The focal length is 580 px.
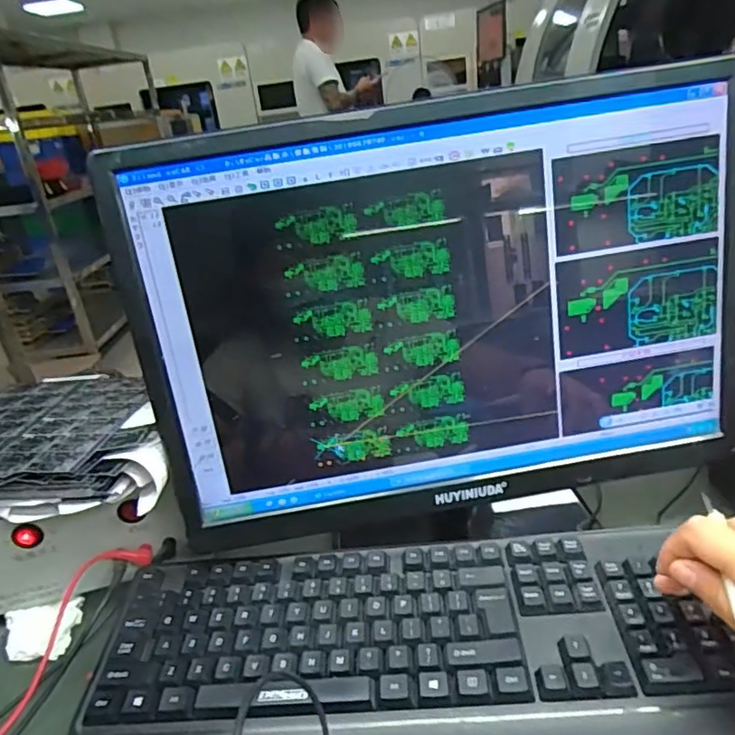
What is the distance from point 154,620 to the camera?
426 millimetres

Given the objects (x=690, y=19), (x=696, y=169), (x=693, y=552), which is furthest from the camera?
(x=690, y=19)

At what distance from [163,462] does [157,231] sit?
6.66 inches

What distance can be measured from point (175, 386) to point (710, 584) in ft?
1.173

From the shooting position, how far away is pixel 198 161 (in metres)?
0.380

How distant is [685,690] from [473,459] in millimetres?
194

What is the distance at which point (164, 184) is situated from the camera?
38.2cm

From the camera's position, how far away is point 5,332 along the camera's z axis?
0.559 m

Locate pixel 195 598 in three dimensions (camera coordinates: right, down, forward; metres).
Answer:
(-0.130, 0.174, 0.439)

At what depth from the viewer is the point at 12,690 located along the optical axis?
42.8cm

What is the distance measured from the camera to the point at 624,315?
43.2cm

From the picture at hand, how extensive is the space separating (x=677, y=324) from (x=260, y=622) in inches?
14.84

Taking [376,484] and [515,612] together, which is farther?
[376,484]

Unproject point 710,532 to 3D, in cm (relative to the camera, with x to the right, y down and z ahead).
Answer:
(18.8, 9.1, 31.9)

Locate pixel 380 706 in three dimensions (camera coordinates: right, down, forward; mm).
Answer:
(8, 208, 356)

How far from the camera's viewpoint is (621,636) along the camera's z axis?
373 millimetres

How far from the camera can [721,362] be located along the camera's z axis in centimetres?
45.0

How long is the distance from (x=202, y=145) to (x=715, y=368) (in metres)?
0.410

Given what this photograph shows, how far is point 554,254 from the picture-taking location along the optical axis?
41.6 centimetres

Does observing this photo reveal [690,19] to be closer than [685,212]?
No

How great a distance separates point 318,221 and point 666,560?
30.3 centimetres

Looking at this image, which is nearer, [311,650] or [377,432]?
[311,650]

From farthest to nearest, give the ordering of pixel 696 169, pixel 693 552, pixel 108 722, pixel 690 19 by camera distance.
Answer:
pixel 690 19 → pixel 696 169 → pixel 108 722 → pixel 693 552
